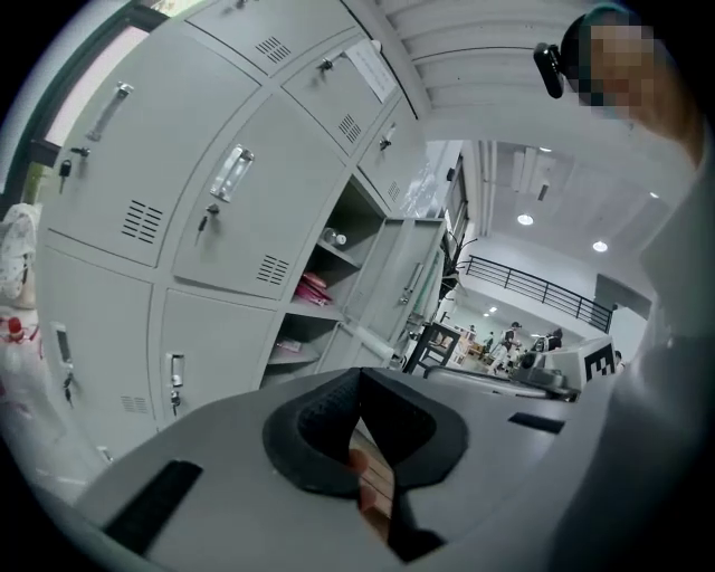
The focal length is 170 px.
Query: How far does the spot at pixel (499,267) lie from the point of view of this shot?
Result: 16.8 feet
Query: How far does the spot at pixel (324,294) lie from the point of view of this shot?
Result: 2.1 feet
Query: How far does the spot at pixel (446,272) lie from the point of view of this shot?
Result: 5.3 feet
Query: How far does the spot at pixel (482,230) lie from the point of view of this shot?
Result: 18.5 feet
